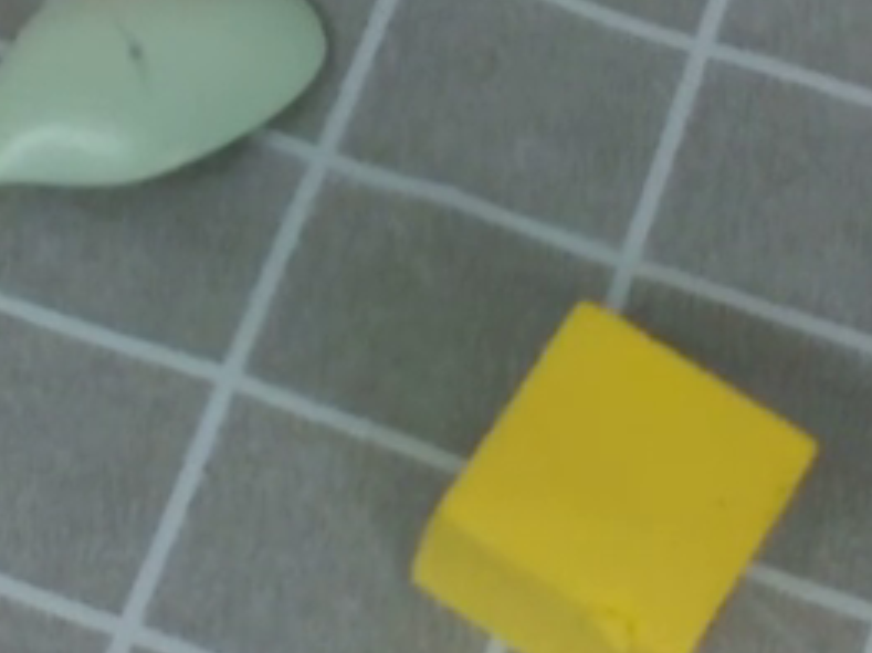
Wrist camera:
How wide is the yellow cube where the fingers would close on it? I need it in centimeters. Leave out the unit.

3.4

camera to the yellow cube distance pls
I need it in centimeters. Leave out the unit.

24.7

